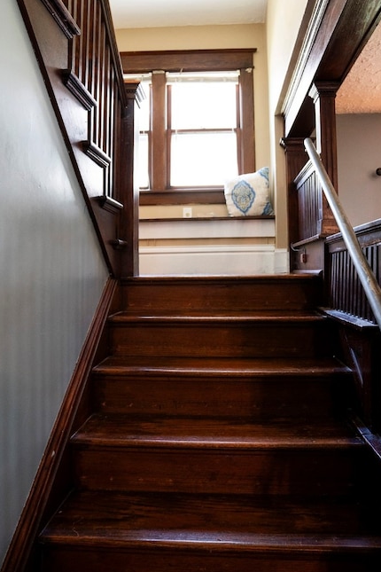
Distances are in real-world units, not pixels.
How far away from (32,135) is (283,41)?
2460mm

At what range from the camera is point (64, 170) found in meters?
1.53

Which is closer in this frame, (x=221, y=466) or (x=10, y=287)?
(x=10, y=287)

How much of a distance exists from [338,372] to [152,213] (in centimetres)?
290

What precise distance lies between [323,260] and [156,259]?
2061 millimetres

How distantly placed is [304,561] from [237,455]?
35 centimetres

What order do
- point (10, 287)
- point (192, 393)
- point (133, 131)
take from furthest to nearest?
1. point (133, 131)
2. point (192, 393)
3. point (10, 287)

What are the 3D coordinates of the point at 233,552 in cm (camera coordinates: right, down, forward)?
(12, 71, 129)

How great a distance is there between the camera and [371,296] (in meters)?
1.17

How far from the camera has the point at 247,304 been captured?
2302mm

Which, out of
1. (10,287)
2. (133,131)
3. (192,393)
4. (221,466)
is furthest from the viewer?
(133,131)

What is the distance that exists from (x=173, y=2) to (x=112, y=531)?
436 centimetres

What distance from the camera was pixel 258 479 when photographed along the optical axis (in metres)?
1.52

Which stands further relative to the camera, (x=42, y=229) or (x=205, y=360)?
(x=205, y=360)

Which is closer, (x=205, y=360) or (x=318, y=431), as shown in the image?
(x=318, y=431)

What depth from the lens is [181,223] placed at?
13.3 feet

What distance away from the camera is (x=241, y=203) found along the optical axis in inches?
156

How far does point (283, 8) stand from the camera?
3006 millimetres

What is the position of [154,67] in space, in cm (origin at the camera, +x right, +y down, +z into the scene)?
(-37, -223, 434)

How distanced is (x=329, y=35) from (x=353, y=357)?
1.44m

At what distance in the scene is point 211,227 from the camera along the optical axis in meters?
4.02

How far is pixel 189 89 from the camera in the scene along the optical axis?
440 cm

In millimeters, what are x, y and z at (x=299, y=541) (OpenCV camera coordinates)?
(297, 687, 1282)
